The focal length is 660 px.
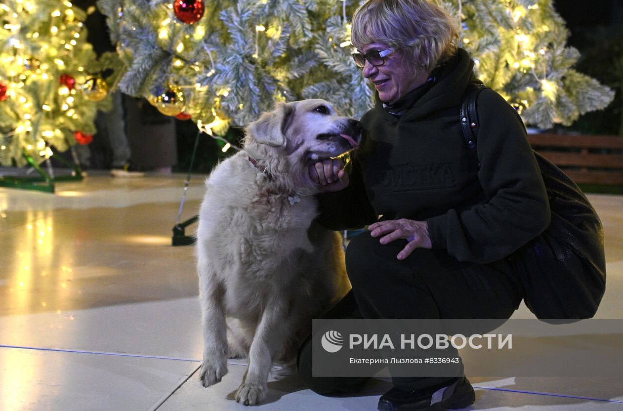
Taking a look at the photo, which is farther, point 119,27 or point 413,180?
point 119,27

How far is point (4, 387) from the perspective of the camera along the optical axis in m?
1.83

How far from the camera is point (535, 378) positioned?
1.97 m

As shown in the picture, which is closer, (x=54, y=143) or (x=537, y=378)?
(x=537, y=378)

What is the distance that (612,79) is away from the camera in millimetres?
7895

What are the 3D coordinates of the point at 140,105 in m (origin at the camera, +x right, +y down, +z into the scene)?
(-1.87, -1.09, 7.26)

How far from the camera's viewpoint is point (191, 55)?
3.51 m

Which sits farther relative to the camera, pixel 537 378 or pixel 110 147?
pixel 110 147

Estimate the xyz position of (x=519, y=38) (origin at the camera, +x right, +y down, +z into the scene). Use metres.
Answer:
(1.07, -0.86, 3.41)

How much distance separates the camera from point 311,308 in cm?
198

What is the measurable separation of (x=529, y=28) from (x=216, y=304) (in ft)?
7.92

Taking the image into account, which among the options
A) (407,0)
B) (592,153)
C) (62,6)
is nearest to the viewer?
(407,0)

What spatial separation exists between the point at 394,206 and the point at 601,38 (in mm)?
7555

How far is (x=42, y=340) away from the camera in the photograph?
87.2 inches

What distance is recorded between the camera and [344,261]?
223cm

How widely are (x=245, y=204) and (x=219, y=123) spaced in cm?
173

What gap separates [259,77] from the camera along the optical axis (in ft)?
10.2

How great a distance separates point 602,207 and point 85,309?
14.0ft

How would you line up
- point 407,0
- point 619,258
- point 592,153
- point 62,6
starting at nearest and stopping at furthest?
point 407,0, point 619,258, point 62,6, point 592,153

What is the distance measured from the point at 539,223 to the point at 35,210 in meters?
4.09

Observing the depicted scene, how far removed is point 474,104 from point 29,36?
4.69 meters

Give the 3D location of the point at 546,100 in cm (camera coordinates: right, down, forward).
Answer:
(124, -55, 348)

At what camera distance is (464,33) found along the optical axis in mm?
3313
